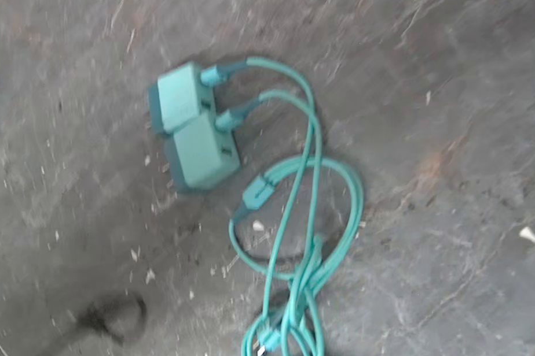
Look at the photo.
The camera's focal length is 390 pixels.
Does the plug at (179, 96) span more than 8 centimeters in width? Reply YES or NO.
NO
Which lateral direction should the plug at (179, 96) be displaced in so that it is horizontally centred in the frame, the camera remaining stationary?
Right
